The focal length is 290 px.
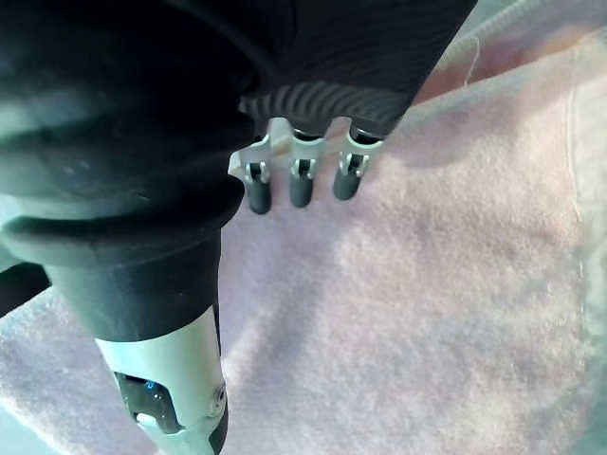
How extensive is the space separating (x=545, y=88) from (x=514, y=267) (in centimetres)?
12.9

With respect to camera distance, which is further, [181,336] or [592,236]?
[592,236]

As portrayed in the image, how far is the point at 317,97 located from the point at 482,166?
18.3 cm

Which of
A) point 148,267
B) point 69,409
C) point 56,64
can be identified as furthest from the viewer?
point 69,409

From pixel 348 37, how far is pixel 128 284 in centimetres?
6.8

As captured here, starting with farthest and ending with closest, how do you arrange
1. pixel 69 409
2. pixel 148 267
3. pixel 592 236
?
pixel 592 236, pixel 69 409, pixel 148 267

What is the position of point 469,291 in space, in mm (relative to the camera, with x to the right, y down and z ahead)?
(127, 40, 206)

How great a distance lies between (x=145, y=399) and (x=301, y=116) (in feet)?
0.295

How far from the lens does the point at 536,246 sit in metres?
0.206

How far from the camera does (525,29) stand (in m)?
0.184

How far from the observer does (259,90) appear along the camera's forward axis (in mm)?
61

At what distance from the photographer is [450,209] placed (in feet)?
0.661

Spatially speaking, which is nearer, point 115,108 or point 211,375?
point 115,108

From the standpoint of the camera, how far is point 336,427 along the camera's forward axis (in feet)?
0.618

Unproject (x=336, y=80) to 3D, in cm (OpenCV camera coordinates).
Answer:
(1.0, -3.7, 6.8)

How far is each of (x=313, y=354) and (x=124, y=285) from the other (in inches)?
5.91

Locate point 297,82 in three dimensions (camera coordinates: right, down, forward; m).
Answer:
(0.001, -0.035, 0.066)

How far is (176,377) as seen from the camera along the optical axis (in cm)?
7.9

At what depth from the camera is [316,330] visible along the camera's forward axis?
18.8cm

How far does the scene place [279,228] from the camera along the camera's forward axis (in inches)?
7.60

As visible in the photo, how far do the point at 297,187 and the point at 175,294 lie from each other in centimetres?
11.8

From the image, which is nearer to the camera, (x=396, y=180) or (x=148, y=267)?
(x=148, y=267)

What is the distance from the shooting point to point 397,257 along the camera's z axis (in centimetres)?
20.6
